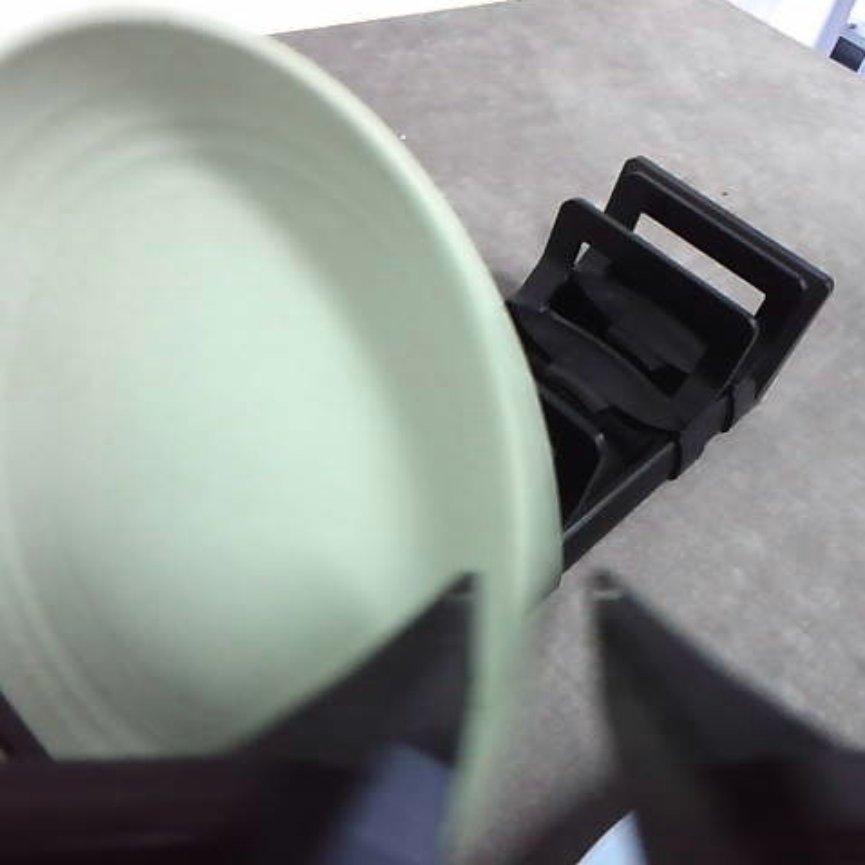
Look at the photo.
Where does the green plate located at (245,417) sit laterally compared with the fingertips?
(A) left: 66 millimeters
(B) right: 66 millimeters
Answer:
(A)
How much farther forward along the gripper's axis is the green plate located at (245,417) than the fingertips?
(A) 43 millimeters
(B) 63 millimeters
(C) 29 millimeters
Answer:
(B)
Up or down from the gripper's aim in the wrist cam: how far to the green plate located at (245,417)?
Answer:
up: 9 millimeters
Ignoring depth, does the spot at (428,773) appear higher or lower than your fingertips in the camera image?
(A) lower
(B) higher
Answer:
(A)
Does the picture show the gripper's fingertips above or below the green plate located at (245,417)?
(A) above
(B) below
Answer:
(B)
